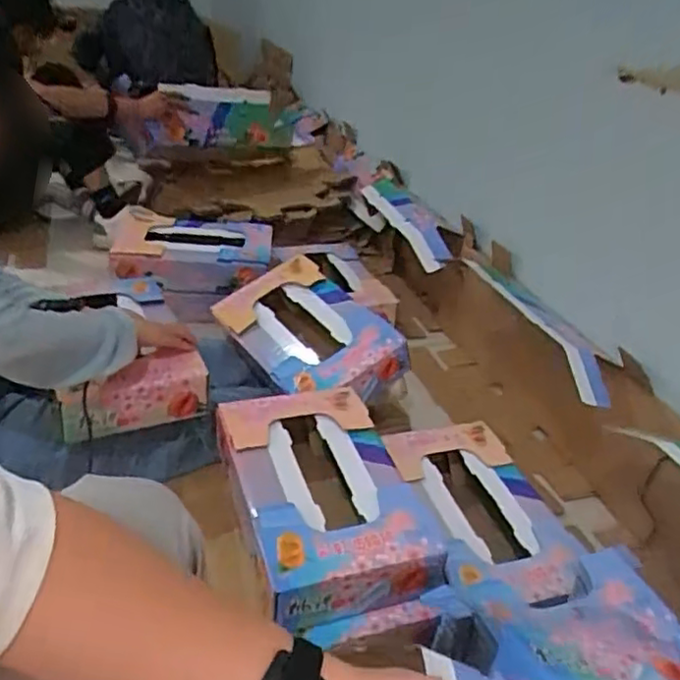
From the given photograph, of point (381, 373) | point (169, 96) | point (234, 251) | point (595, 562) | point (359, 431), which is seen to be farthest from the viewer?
point (169, 96)

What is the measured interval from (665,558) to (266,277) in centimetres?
100.3

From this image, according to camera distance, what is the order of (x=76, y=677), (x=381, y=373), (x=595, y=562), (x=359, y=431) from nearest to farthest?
(x=76, y=677)
(x=595, y=562)
(x=359, y=431)
(x=381, y=373)

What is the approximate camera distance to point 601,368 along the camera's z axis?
132.0 centimetres

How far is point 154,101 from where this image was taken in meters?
2.410

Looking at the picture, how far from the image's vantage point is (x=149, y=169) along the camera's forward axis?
2632 mm

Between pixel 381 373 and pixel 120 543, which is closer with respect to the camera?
pixel 120 543

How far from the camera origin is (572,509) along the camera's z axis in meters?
1.310

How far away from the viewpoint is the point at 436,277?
6.017 feet

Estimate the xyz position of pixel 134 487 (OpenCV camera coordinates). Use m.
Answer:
(-0.164, 0.118, 0.522)

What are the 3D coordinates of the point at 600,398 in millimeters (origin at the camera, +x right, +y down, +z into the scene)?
(524, 117, 1312)

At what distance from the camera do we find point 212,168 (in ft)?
8.097

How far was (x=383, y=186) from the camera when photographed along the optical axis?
7.513 feet

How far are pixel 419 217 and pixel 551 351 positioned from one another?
732 millimetres

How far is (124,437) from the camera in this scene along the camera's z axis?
124.0 centimetres

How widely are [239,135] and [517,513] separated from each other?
199.8 cm

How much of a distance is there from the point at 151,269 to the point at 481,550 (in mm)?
1176

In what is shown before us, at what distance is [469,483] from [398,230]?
3.116ft

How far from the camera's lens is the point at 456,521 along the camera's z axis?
1.092m

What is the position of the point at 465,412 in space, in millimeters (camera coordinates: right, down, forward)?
(335, 193, 1746)

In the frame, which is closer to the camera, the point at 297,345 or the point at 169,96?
the point at 297,345

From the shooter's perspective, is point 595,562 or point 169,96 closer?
point 595,562

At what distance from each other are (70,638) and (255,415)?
0.827 m
